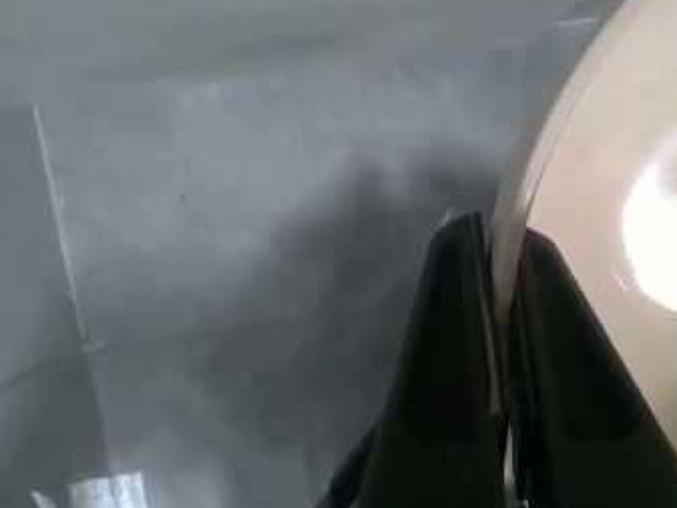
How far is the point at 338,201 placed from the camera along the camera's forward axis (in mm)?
614

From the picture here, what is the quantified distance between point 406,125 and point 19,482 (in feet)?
1.431

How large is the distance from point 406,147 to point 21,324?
36.1cm

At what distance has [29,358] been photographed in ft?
1.975

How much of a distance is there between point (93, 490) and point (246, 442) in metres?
0.151

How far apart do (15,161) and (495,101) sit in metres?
0.419

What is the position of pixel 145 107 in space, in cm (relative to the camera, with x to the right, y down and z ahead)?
(-16.3, -12.6, 60.3)

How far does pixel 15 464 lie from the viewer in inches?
22.15

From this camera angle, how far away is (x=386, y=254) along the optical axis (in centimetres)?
62.4

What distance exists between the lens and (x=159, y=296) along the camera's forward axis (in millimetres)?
643

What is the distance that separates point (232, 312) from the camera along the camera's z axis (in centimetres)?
64.2

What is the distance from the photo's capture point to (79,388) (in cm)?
66.1

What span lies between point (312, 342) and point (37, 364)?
0.237 meters

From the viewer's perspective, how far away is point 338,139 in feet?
1.966

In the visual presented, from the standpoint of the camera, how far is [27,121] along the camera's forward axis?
2.055 ft

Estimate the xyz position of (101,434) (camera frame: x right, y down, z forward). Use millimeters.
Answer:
(-226, 176, 674)

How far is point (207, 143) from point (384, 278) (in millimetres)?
199

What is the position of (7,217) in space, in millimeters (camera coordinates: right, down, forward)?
(-271, -29, 595)
